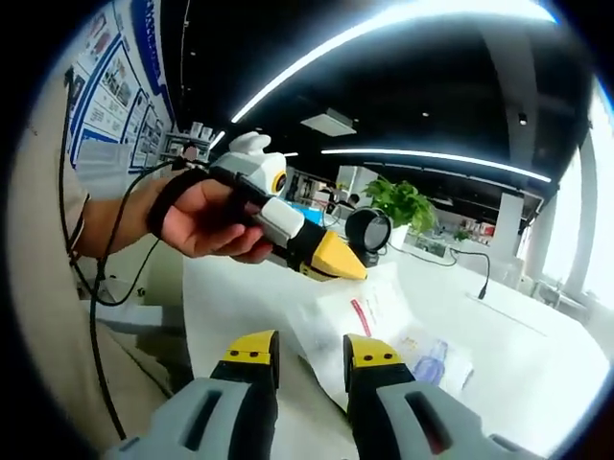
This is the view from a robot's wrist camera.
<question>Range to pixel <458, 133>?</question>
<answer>~252.4 cm</answer>
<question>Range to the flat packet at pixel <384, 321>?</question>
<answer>~17.1 cm</answer>
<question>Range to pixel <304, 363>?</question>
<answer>~14.4 cm</answer>
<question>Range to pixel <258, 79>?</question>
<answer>~267.9 cm</answer>
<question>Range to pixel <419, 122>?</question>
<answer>~278.7 cm</answer>
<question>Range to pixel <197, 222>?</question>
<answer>~16.4 cm</answer>
